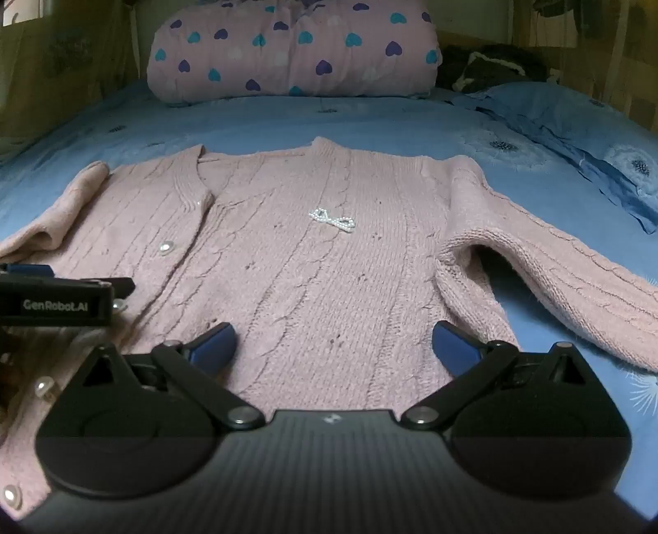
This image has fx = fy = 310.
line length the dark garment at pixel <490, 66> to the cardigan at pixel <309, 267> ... 1169 mm.
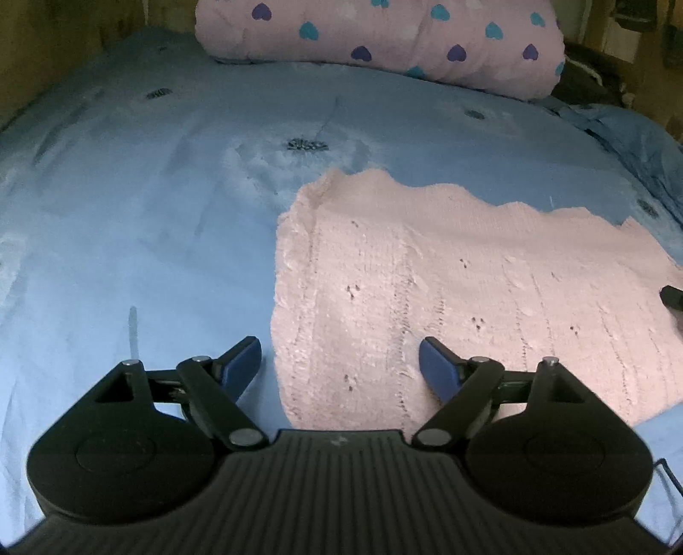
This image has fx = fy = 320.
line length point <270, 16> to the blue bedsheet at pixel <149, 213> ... 536 mm.
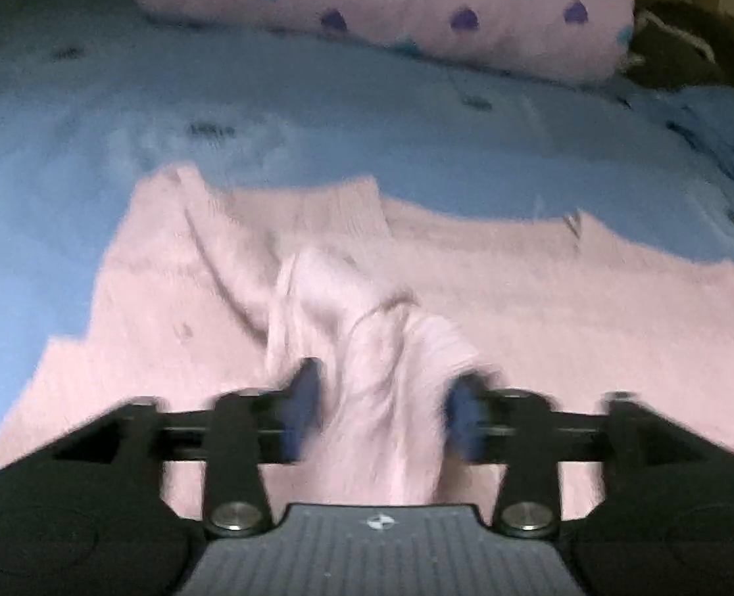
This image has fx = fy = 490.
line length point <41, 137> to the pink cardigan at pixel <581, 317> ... 460 mm.
